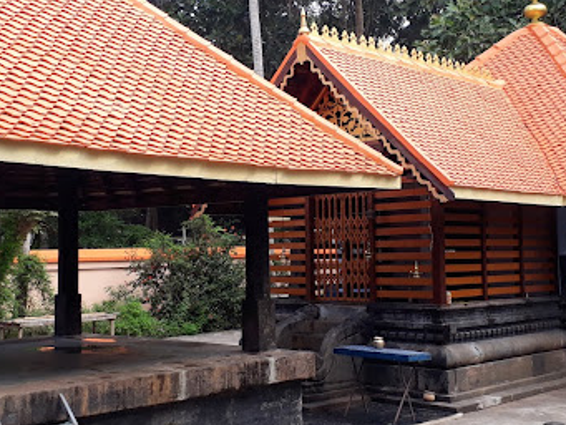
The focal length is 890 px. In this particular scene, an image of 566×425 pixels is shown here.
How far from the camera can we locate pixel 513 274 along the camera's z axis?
12.7 metres

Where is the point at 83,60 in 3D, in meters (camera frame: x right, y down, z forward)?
(-1.62, -1.23, 7.24)

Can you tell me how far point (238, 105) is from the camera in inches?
314

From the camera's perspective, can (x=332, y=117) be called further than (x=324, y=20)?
No

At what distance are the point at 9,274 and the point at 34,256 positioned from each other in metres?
0.72

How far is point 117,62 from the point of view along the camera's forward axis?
7.51 metres

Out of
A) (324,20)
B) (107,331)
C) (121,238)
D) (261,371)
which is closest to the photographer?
(261,371)

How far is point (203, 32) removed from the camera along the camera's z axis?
96.3ft

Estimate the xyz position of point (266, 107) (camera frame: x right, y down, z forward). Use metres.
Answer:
(-0.15, -0.98, 8.27)

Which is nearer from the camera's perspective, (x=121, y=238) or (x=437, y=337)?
(x=437, y=337)

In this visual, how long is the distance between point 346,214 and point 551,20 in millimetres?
11193

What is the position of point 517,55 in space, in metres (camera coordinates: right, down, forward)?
(4.06, -2.72, 15.52)

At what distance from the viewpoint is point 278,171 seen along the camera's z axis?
7240 millimetres

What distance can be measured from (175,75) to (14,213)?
9.40 metres

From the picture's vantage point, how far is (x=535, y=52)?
15.4m

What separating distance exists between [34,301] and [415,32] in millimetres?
16512

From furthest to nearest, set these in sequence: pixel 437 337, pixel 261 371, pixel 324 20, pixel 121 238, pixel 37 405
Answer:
1. pixel 324 20
2. pixel 121 238
3. pixel 437 337
4. pixel 261 371
5. pixel 37 405

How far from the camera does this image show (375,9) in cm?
2963

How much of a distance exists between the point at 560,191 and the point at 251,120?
5884 millimetres

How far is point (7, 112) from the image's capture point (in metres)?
5.90

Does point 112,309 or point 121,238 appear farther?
point 121,238

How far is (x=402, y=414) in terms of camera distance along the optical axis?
10.8 metres

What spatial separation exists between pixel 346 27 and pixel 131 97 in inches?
937
